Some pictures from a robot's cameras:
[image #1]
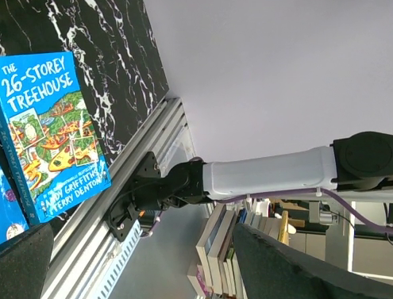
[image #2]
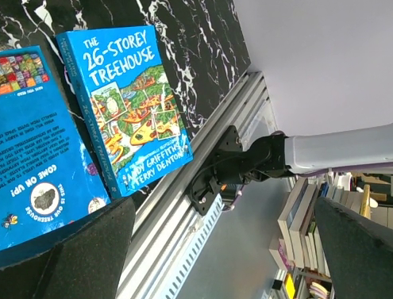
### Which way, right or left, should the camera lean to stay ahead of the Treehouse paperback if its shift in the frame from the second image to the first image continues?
Left.

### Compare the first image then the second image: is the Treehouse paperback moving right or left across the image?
Right.

